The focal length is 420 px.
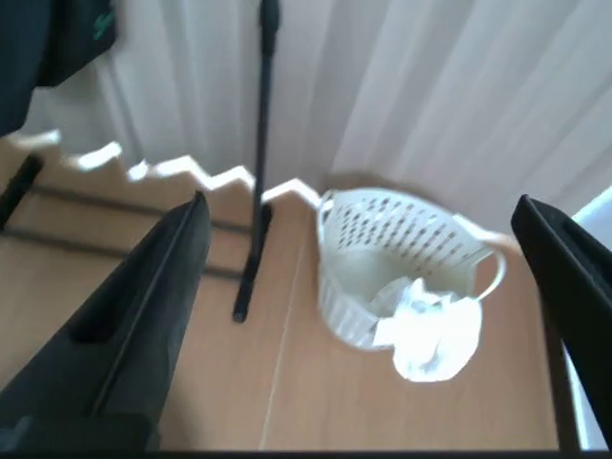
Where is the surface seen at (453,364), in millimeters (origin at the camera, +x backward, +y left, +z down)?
(-925, -337, 309)

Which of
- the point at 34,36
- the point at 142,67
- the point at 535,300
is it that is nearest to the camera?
the point at 34,36

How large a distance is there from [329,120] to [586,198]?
0.86 metres

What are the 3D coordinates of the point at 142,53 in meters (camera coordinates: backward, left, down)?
(-1.087, 0.419, -0.453)

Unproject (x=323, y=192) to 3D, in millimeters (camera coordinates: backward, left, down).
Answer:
(-1480, -64, -132)

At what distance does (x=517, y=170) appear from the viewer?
1222mm

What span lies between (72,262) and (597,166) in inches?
61.98

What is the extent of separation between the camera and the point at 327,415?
115.7 cm

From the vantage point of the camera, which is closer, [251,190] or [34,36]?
[34,36]

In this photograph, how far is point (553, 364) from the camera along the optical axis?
4.182 feet

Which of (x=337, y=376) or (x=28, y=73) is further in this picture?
(x=337, y=376)

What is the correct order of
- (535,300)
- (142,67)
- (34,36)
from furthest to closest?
(535,300) > (142,67) > (34,36)

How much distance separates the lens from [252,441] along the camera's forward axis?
43.06 inches

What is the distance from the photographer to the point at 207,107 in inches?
47.04

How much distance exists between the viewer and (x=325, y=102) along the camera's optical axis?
1168 millimetres

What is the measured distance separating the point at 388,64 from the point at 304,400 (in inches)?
36.25

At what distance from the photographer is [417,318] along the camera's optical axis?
3.083 ft

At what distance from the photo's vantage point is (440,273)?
1240 mm

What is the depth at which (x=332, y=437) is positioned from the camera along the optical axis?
1129mm

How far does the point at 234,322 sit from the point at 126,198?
561mm

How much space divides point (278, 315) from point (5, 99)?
86.9cm

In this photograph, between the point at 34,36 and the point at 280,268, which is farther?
the point at 280,268

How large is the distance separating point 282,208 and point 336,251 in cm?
27.4
